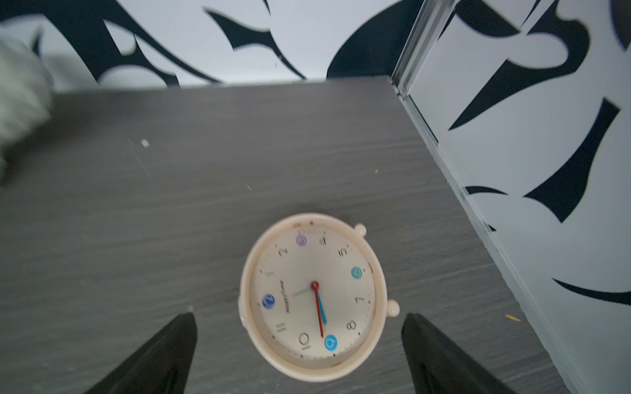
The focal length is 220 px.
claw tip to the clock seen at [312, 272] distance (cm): 9.8
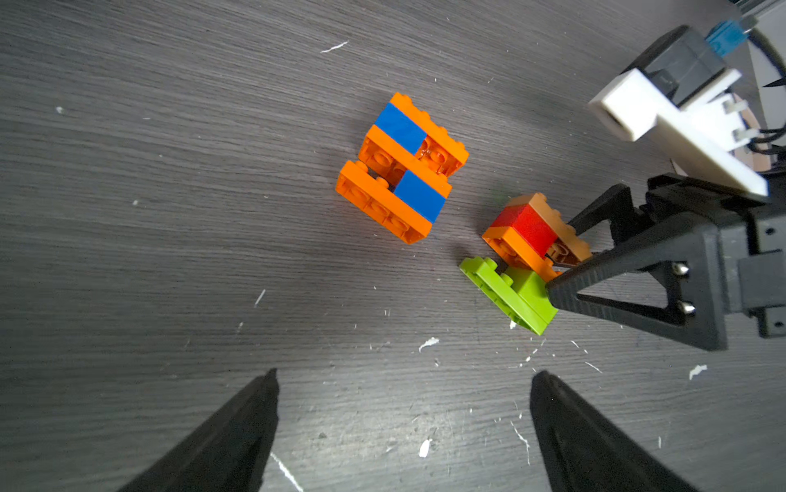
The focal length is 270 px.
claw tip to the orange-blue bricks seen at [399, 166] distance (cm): 12.3
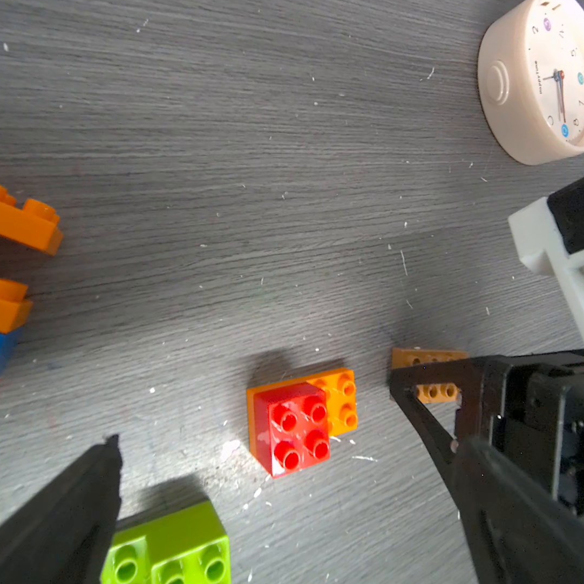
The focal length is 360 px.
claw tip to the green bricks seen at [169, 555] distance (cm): 8.7
